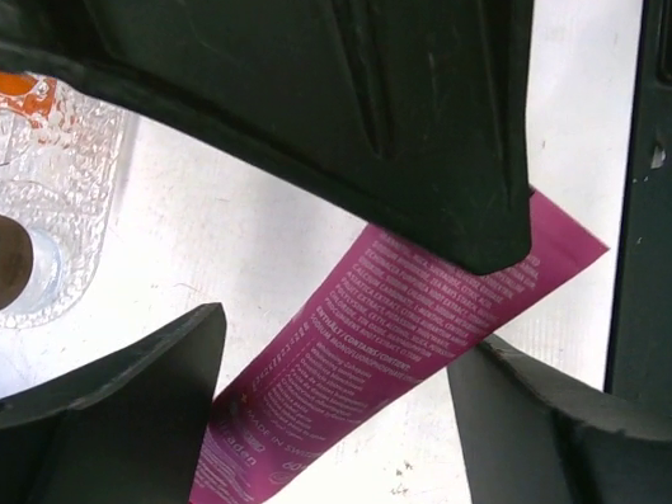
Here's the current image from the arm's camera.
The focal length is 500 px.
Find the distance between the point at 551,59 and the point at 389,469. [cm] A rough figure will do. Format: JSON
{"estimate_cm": 31}
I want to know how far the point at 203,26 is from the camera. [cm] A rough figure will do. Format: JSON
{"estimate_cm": 6}
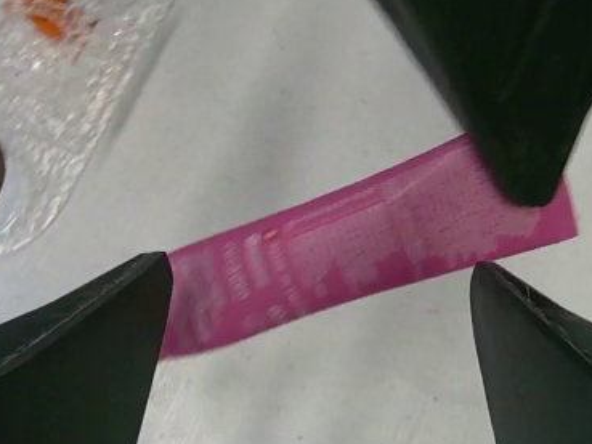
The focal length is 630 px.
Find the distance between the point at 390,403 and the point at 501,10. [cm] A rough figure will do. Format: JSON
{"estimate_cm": 29}
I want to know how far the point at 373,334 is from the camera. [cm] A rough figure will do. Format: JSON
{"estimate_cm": 39}
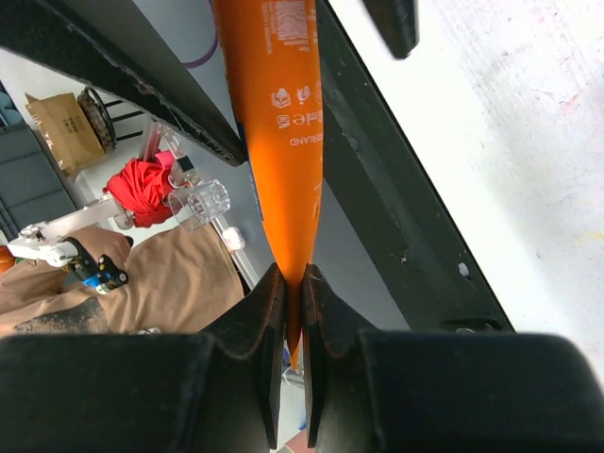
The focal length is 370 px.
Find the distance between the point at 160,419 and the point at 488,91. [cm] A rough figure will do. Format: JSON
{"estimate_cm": 31}
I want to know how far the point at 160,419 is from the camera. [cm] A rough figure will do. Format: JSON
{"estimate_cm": 3}
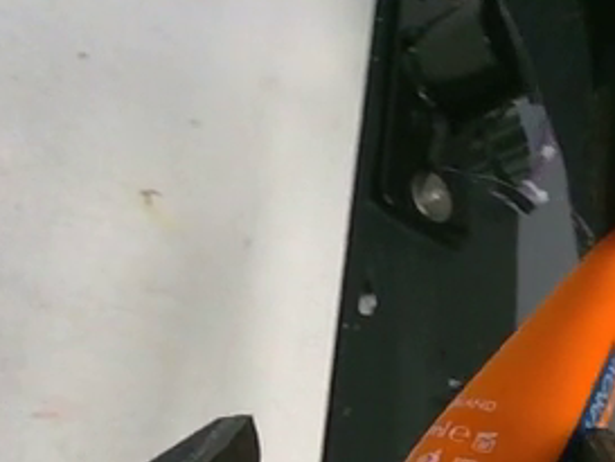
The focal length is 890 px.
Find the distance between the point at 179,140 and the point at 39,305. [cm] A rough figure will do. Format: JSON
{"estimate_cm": 10}
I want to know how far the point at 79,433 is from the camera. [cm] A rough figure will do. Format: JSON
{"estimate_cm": 33}
